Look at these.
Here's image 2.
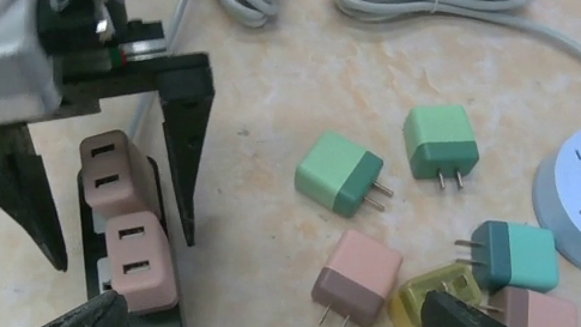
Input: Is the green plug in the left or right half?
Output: right
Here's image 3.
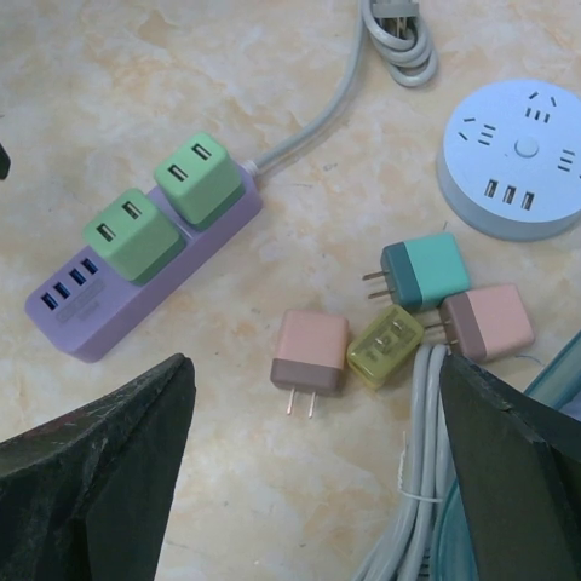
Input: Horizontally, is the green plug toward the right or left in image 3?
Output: left
